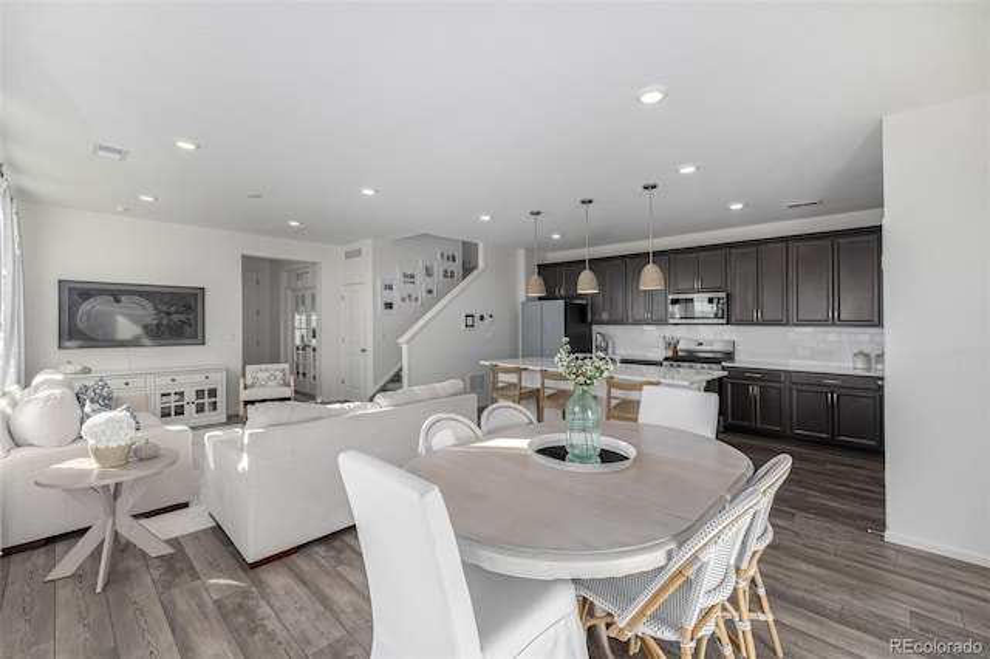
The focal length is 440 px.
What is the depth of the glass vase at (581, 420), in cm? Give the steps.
Opposite edges: (583, 386), (583, 464)
Physical span ≈ 34.3 cm
Apparent span = 464 - 386 = 78 px
Distance = focal length * physical span / apparent span = 440 * 34.3 / 78 = 193.5 cm
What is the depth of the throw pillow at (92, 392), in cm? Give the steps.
Opposite edges: (75, 394), (113, 394)
Physical span ≈ 29.3 cm
Apparent span = 113 - 75 = 38 px
Distance = focal length * physical span / apparent span = 440 * 29.3 / 38 = 339.3 cm
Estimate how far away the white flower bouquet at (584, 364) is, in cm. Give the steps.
Opposite edges: (556, 353), (609, 376)
Physical span ≈ 26.4 cm
Apparent span = sqrt((609 - 556)^2 + (376 - 353)^2) = 58 px
Distance = focal length * physical span / apparent span = 440 * 26.4 / 58 = 200.3 cm
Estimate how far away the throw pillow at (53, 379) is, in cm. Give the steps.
Opposite edges: (27, 387), (73, 387)
Physical span ≈ 38.3 cm
Apparent span = 73 - 27 = 46 px
Distance = focal length * physical span / apparent span = 440 * 38.3 / 46 = 366.3 cm
